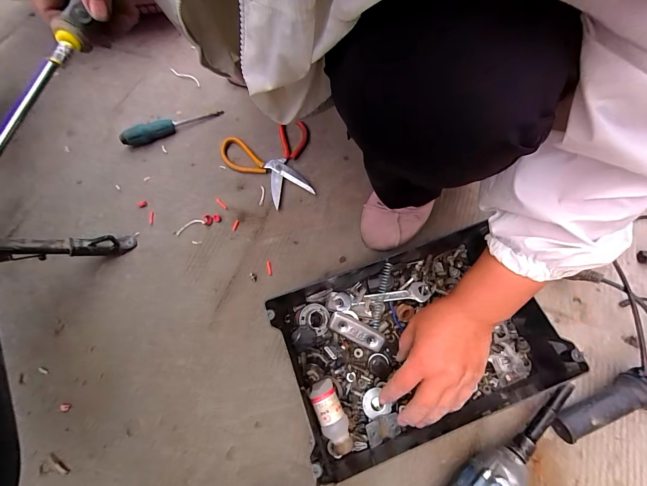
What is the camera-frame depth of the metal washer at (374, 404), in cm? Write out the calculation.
Edges: (371, 388), (381, 415)
True size across the view ≈ 3.8 cm
Size in pixels = sqrt((381 - 371)^2 + (415 - 388)^2) = 29 px
Focal length ≈ 310 px
Distance = focal length * true size / size in pixels = 310 * 3.8 / 29 = 40.6 cm
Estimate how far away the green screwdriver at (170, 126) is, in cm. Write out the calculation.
Edges: (127, 145), (221, 110)
True size across the view ≈ 19.6 cm
Size in pixels = sqrt((221 - 127)^2 + (145 - 110)^2) = 100 px
Distance = focal length * true size / size in pixels = 310 * 19.6 / 100 = 60.8 cm
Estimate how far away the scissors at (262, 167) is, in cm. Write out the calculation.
Edges: (220, 156), (309, 136)
True size across the view ≈ 16.9 cm
Size in pixels = sqrt((309 - 220)^2 + (156 - 136)^2) = 91 px
Distance = focal length * true size / size in pixels = 310 * 16.9 / 91 = 57.6 cm
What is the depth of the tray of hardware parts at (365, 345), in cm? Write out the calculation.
Edges: (310, 461), (586, 361)
True size across the view ≈ 39.4 cm
Size in pixels = sqrt((586 - 310)^2 + (461 - 361)^2) = 294 px
Distance = focal length * true size / size in pixels = 310 * 39.4 / 294 = 41.5 cm
